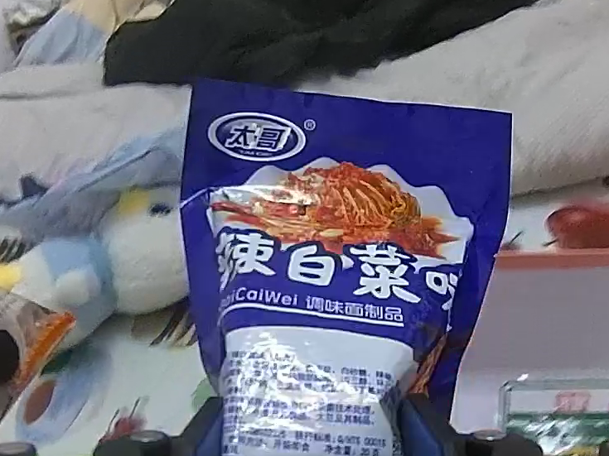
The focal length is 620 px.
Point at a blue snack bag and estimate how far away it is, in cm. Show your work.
Location: (342, 227)
Edges: (195, 322), (463, 351)
Size in pixels = √((463 - 195)² + (351 - 322)²) = 270 px
Actual size ≈ 7.1 cm
Depth = focal length × actual size / size in pixels = 620 × 7.1 / 270 = 16.3 cm
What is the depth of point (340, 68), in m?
0.744
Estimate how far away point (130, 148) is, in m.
0.545
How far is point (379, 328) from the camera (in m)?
0.145
